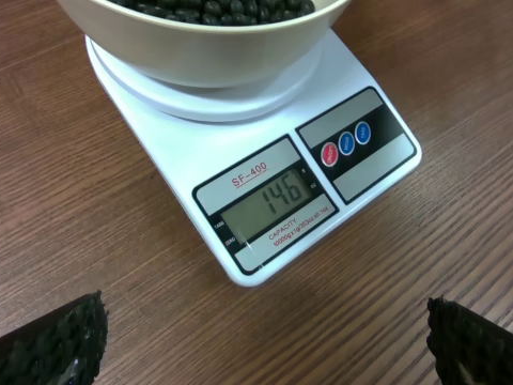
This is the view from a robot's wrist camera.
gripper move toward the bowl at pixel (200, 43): 28 mm to the left, 66 mm up, 71 mm forward
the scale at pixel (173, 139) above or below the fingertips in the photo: above
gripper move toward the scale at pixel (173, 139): 57 mm to the left, 14 mm up, 116 mm forward
